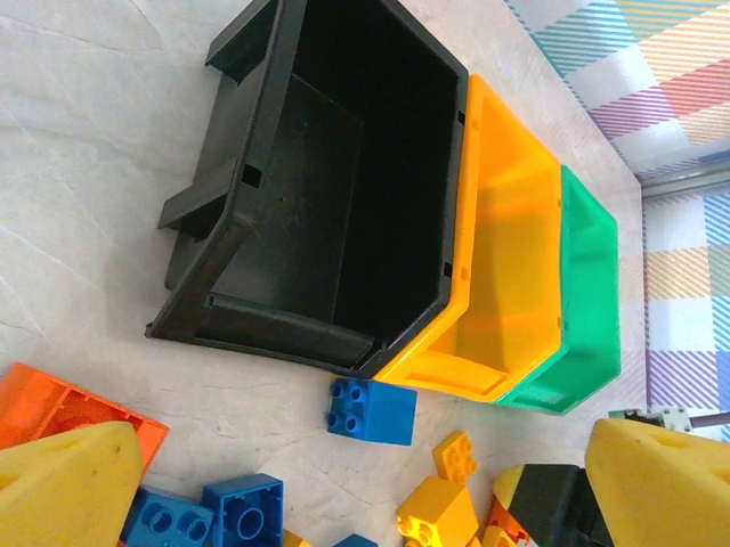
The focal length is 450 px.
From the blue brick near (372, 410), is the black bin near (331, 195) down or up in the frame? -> up
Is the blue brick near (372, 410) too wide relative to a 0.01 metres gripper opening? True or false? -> true
